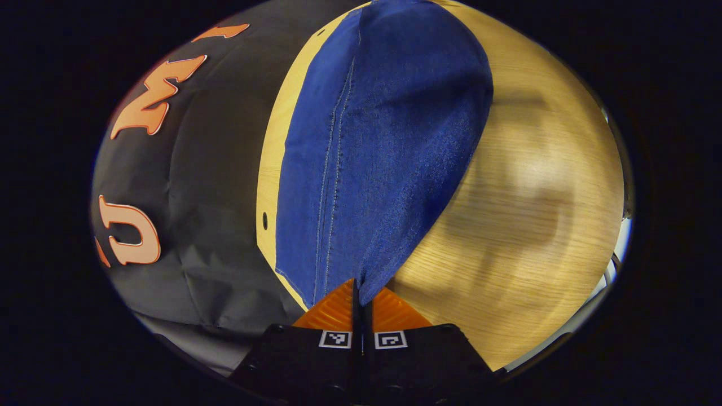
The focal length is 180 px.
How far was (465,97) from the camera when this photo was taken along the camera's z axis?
0.098 meters

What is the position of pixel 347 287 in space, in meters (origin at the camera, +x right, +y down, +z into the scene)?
(-0.010, 0.071, 0.126)

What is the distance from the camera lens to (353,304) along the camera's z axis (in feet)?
0.335

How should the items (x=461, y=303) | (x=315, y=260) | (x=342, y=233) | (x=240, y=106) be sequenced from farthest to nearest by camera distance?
(x=240, y=106), (x=315, y=260), (x=342, y=233), (x=461, y=303)

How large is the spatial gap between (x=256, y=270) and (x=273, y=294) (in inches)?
5.54

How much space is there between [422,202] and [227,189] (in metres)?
0.685

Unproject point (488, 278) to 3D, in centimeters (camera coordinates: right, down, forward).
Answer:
(9.4, 6.0, 9.6)

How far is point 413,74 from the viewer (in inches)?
4.90

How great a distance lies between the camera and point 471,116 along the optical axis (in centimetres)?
9.9

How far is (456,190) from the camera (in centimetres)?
12.0

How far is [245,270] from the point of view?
0.610 m

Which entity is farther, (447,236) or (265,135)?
(265,135)

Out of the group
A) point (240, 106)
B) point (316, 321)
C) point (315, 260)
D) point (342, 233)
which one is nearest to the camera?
point (316, 321)

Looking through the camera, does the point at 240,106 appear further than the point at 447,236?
Yes

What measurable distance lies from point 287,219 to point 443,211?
0.302 m

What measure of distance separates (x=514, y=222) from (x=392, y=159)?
0.117 metres

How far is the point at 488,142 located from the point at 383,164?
96 millimetres

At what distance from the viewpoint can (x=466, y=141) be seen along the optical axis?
0.105 meters

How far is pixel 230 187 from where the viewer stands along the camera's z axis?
55.1 cm

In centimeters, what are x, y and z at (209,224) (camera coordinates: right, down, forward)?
(-56.1, 7.5, 50.0)

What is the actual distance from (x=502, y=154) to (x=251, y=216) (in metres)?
0.783

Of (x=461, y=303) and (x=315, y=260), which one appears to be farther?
(x=315, y=260)

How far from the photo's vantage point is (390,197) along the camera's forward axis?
0.158 metres
